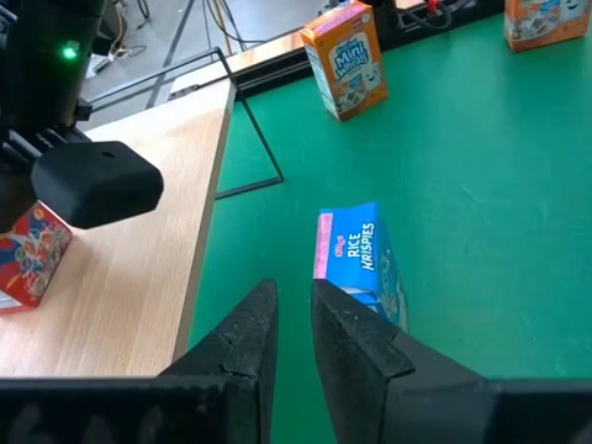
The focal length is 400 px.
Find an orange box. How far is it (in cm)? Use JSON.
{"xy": [341, 36], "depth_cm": 44.4}
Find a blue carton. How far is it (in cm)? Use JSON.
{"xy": [354, 257], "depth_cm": 23.3}
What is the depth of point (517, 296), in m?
0.303
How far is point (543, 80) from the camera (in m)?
0.429
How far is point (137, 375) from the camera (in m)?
0.217
